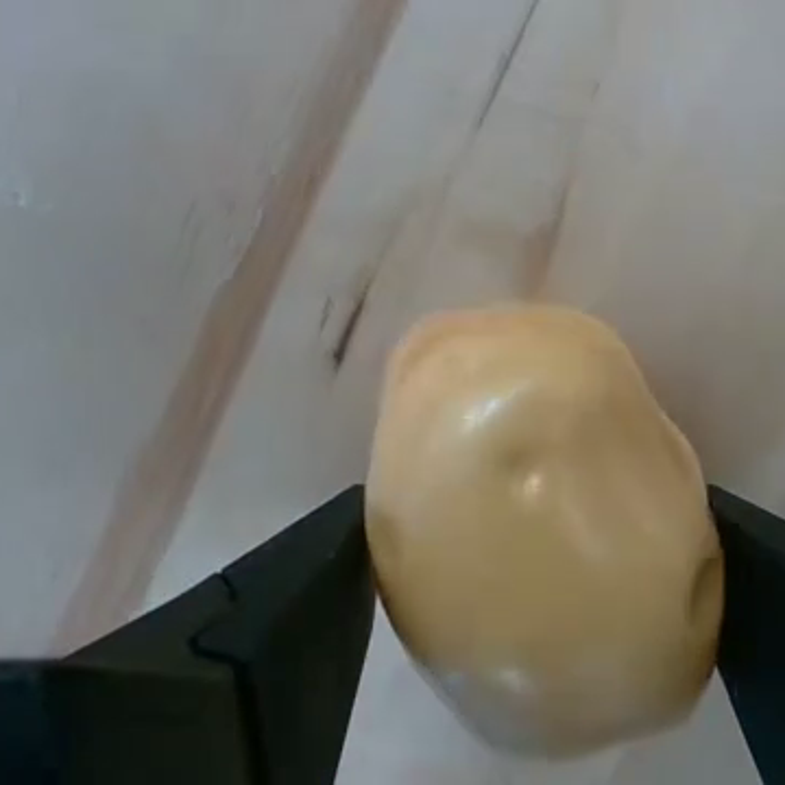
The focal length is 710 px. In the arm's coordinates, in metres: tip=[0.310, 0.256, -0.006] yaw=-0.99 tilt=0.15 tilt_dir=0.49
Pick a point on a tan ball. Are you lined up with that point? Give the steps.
Tan ball: at (544, 537)
Where the gripper would land: (548, 521)
Gap right in the image ≈ -0.003 m
Gap up in the image ≈ 0.008 m (measured parallel to the ground, though from here the point appears below the landing spot)
Image right, in the arm's axes = (cos(yaw), sin(yaw)) = (cos(-0.99), sin(-0.99)) = (0.549, -0.836)
Image up, in the arm's axes = (-sin(yaw), cos(yaw)) = (0.836, 0.549)
Move = gap right · image right + gap up · image up = -0.003 · (0.549, -0.836) + 0.008 · (0.836, 0.549) = (0.005, 0.007) m
Target = tip + move = (0.310, 0.256) + (0.005, 0.007) = (0.315, 0.263) m
Length of the move = √(0.005² + 0.007²) = 0.009 m
Lined up (within 0.02 m)? 0.009 < 0.02, so yes
